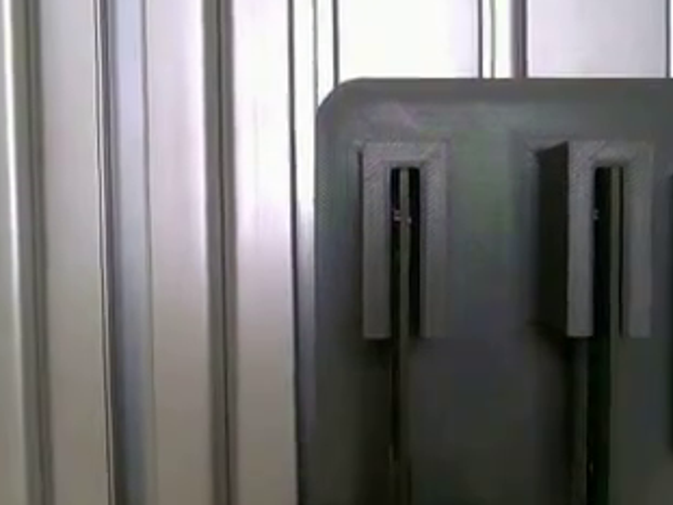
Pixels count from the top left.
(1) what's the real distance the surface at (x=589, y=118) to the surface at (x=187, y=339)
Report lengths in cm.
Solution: Roughly 9.5 centimeters
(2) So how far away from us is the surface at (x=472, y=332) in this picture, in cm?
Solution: Roughly 17.3 centimeters
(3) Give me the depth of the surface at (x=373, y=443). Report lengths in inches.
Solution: Roughly 6.9 inches
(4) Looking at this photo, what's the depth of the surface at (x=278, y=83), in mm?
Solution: Roughly 179 millimeters
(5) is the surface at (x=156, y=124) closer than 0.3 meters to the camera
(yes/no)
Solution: Yes
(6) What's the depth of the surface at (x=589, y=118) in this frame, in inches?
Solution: Roughly 6.8 inches
